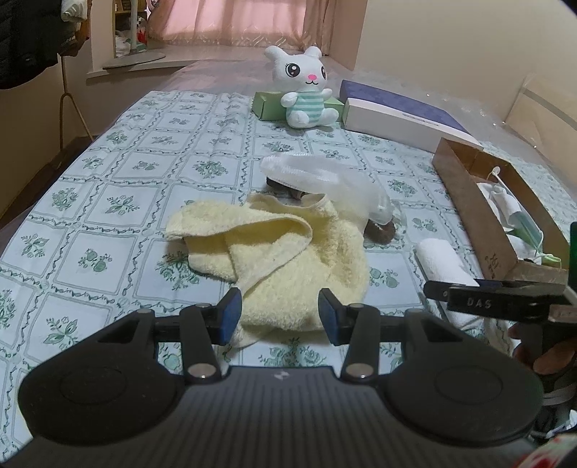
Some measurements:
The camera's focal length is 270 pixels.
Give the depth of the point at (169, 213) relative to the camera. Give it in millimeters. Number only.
288
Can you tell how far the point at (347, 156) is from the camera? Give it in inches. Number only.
17.8
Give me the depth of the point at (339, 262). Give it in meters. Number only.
0.244
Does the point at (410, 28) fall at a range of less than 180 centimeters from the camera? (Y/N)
Y
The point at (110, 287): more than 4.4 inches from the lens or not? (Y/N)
Y
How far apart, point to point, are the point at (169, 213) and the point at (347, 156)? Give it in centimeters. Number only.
31.3
